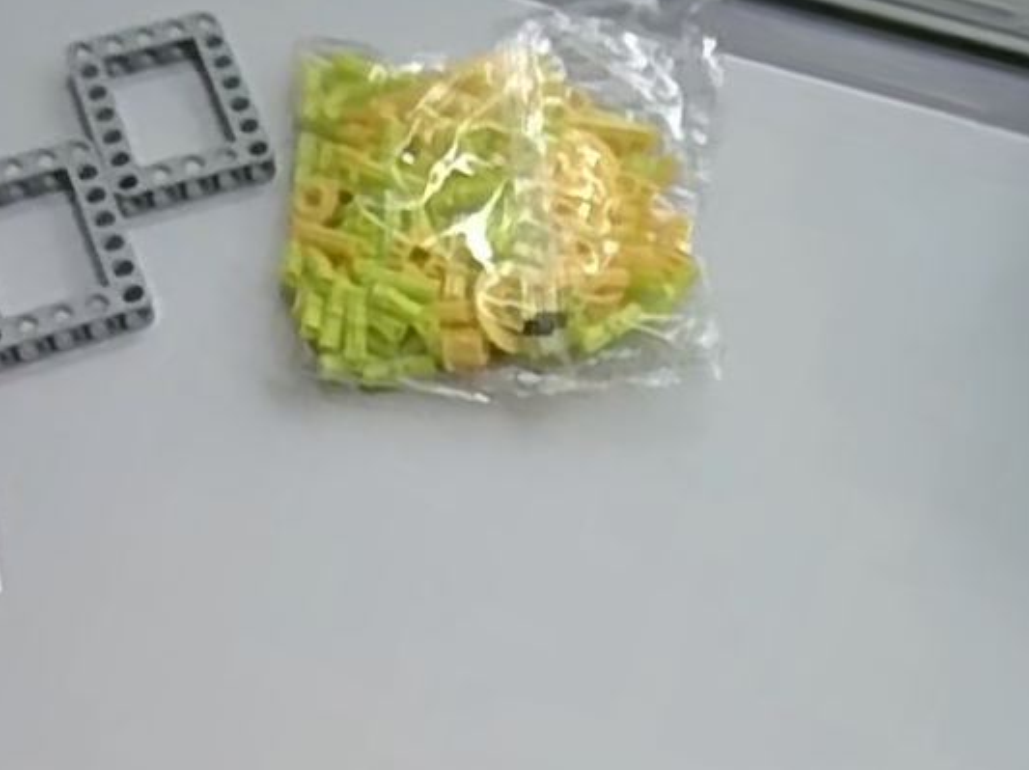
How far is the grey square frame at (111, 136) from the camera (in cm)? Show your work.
Opposite edges: (146, 24), (192, 202)
Physical span ≈ 5.7 cm
Span in pixels = √((192 − 146)² + (202 − 24)²) = 184 px
Focal length ≈ 1450 px
Distance = focal length × physical span ÷ span in pixels = 1450 × 5.7 ÷ 184 = 44.9 cm
